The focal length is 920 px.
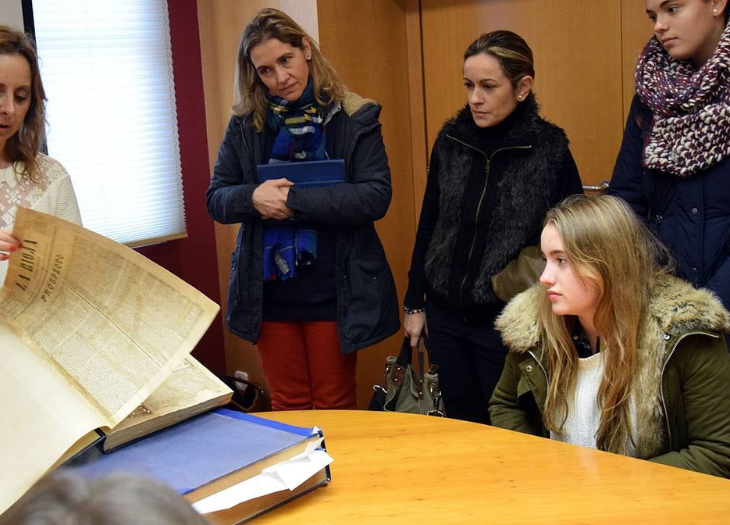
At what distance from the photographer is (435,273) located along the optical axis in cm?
272

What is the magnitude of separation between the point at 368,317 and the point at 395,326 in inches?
5.9

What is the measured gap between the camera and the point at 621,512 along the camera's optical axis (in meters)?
1.35

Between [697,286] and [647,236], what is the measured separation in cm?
52

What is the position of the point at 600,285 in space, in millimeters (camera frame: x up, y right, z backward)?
(-47, 484, -1913)

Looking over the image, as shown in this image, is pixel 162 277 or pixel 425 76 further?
pixel 425 76

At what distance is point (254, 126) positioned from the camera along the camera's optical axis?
281 cm

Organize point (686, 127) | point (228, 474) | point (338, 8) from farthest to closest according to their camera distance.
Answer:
point (338, 8), point (686, 127), point (228, 474)

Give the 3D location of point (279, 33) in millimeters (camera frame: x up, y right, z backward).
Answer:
(670, -252, -2679)

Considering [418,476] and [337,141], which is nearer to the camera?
[418,476]

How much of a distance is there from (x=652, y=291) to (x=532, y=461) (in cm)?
55

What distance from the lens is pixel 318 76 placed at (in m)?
2.78

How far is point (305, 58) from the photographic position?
2.75 meters

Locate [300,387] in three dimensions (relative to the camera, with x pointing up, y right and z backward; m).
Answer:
(-0.39, -0.20, -2.90)

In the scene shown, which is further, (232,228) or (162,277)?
(232,228)

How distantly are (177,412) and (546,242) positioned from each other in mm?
890

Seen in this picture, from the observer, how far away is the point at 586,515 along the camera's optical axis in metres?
1.34

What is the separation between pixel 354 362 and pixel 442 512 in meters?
1.56

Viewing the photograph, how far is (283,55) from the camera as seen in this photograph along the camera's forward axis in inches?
106

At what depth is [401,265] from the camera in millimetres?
4142

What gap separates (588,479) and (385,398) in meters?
1.26

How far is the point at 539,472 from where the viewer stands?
1505 millimetres

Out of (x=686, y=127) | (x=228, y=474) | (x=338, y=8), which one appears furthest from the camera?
(x=338, y=8)
